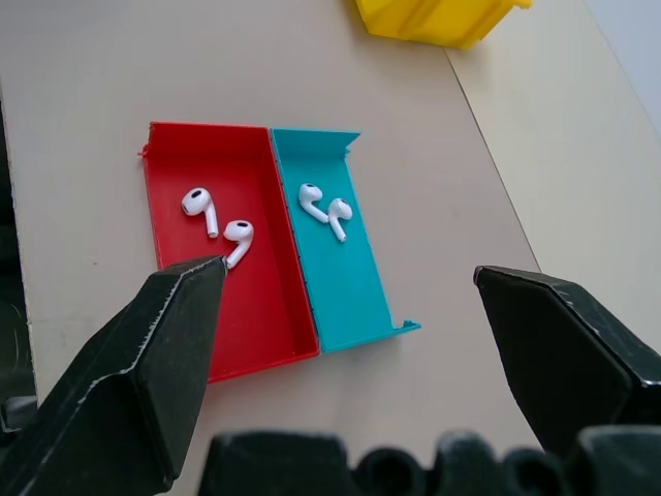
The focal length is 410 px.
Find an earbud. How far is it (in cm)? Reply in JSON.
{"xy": [198, 202], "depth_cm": 24.3}
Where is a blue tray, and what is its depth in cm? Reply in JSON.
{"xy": [341, 273], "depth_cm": 28.5}
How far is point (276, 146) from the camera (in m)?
0.263
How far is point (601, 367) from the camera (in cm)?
6.3
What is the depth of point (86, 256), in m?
0.222
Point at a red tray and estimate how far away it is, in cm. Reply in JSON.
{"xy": [264, 331], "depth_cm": 24.5}
